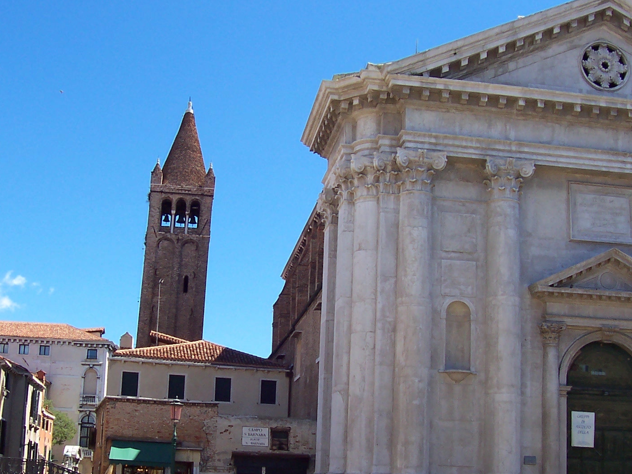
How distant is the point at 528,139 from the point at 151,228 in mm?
54195

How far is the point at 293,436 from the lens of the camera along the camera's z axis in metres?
29.5

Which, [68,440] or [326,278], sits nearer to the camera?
[326,278]

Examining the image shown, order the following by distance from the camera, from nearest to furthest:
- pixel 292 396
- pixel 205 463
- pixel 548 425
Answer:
pixel 548 425 < pixel 205 463 < pixel 292 396

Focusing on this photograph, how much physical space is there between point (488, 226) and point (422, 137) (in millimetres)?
2867

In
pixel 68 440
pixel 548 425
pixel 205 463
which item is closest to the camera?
pixel 548 425

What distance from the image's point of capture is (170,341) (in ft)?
175

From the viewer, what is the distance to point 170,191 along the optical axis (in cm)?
7671

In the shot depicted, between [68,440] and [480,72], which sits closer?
[480,72]

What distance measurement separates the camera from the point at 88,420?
74.7 m

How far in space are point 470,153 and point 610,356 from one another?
21.3 feet

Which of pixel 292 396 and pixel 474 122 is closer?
pixel 474 122

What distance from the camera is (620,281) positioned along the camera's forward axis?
24624 millimetres

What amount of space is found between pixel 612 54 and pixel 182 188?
2141 inches

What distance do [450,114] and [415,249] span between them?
3.80m

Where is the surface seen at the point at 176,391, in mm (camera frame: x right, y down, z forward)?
(-6036, 6662, 39830)

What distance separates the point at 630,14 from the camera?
2581cm

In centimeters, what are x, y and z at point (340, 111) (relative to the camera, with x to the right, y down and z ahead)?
(65, -337, 2519)

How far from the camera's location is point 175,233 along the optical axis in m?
76.1

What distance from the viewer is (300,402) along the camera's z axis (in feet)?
124

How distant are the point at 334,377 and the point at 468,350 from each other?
3.44 metres

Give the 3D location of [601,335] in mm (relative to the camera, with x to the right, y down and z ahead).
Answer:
(7394, 2551, 24377)

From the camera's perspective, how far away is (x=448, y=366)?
76.5ft
